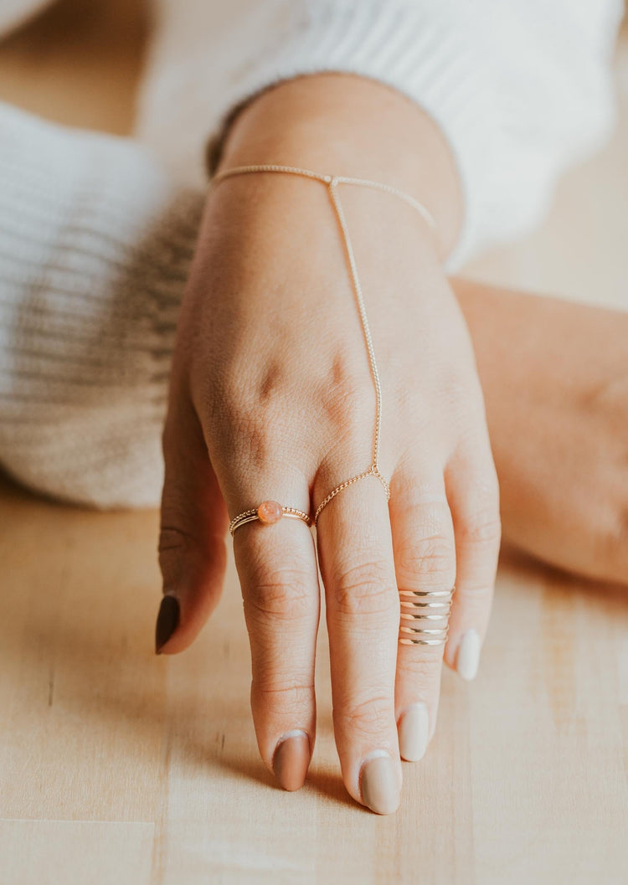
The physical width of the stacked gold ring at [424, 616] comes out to 1.5 cm.
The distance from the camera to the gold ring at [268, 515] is 31.9 cm.
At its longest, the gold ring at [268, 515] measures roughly 1.8 cm.
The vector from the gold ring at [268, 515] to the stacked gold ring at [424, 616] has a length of 4.8 cm.
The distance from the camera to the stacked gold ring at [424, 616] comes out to 33.1 cm.
